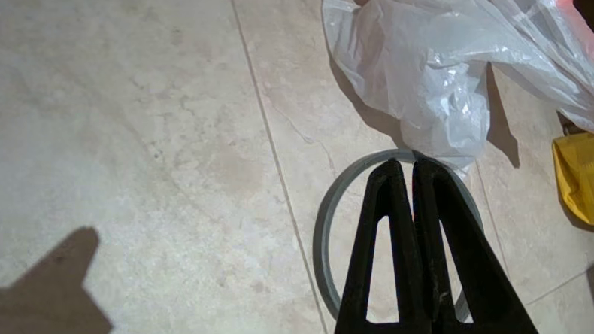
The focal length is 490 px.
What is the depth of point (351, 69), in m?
0.58
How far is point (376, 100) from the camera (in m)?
0.58
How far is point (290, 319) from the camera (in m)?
0.54
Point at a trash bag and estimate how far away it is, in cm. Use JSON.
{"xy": [452, 19], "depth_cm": 50.7}
